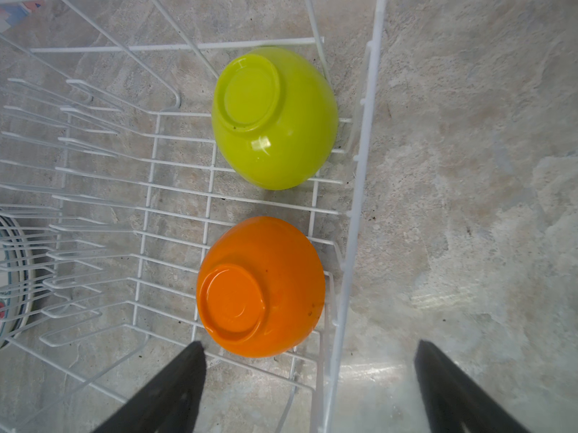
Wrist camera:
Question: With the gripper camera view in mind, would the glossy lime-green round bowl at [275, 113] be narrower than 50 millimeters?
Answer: no

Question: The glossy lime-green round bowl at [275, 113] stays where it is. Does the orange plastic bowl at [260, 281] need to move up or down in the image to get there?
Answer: up

